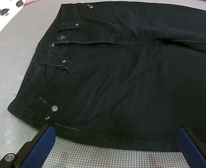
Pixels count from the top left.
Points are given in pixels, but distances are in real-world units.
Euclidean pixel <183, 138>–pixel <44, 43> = 319 mm.
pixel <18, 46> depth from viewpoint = 348 mm.
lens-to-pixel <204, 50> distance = 255 mm.
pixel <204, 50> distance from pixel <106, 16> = 248 mm.
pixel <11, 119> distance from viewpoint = 230 mm.
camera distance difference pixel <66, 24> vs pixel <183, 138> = 237 mm.
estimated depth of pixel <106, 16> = 343 mm.
